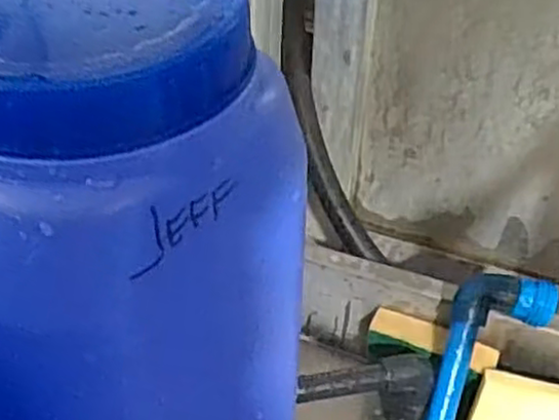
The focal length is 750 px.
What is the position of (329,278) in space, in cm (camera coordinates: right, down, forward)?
(4.2, 6.2, 66.0)

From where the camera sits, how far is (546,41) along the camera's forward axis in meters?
0.615

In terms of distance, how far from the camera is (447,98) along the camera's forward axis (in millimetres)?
680

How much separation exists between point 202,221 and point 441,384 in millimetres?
370

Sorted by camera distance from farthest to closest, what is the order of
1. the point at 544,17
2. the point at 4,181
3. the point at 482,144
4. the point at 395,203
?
the point at 395,203 → the point at 482,144 → the point at 544,17 → the point at 4,181

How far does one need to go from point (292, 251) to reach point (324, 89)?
39.6cm

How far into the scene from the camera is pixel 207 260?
0.279 metres

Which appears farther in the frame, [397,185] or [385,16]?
[397,185]

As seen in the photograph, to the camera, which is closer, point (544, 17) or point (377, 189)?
point (544, 17)

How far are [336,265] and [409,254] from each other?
0.485ft

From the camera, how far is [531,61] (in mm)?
629

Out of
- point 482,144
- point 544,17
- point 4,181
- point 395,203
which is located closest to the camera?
point 4,181

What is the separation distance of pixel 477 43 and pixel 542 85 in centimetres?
6.1

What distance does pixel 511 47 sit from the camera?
0.630 m

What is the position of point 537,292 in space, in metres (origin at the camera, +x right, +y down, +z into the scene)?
(0.187, 0.062, 0.573)

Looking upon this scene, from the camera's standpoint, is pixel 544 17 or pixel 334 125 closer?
pixel 544 17

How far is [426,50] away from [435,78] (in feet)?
0.084

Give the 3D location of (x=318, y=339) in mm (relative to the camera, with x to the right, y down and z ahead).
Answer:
(35, 123, 702)

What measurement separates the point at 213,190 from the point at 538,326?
0.391 metres

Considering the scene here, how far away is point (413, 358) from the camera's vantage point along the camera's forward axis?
1.909 feet

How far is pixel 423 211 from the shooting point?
2.455 ft

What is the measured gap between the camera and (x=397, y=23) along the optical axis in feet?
2.168

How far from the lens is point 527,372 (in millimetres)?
615
